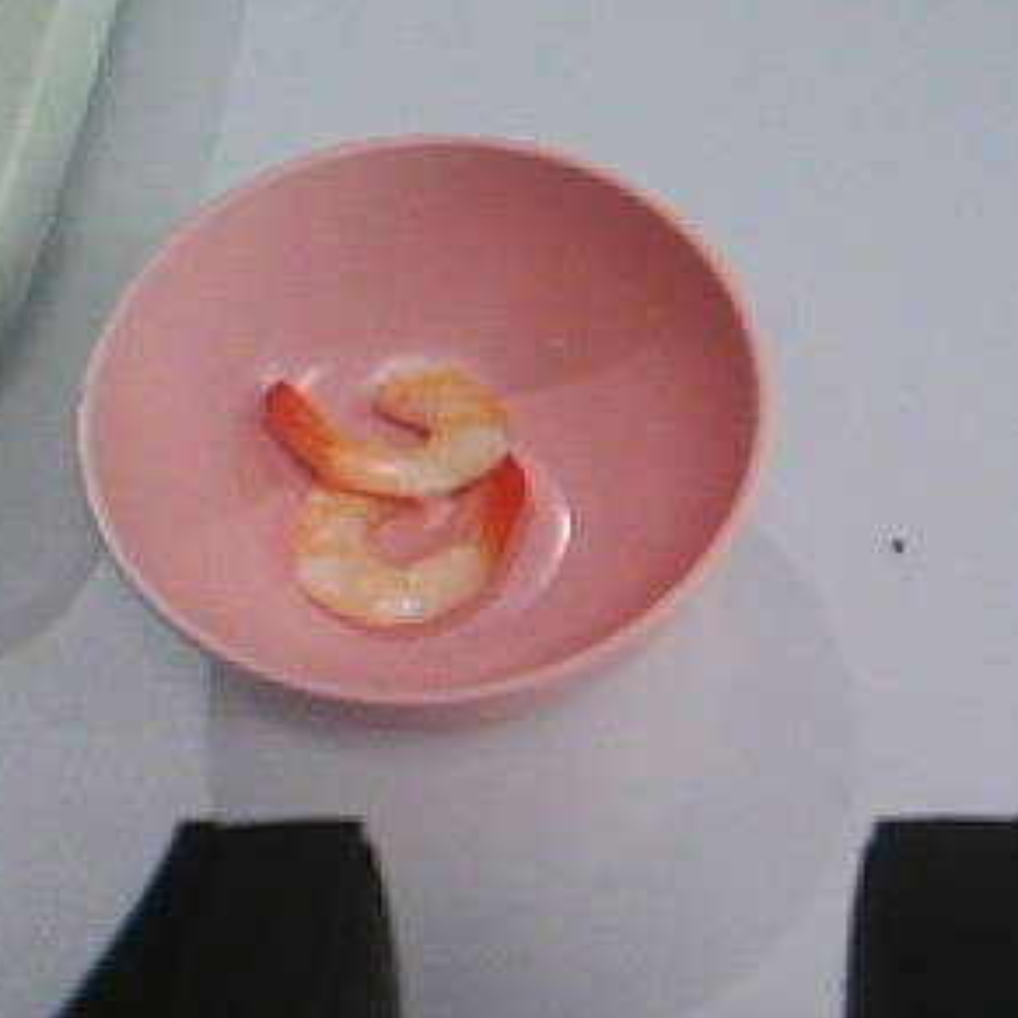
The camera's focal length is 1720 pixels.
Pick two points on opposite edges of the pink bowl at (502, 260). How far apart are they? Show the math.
True size ≈ 13.2 cm
Edges: (82, 421), (760, 421)
Size in pixels = 760 − 82 = 678 px
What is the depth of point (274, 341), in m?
0.380
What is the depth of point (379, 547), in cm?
37.4
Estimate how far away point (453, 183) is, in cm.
37.5
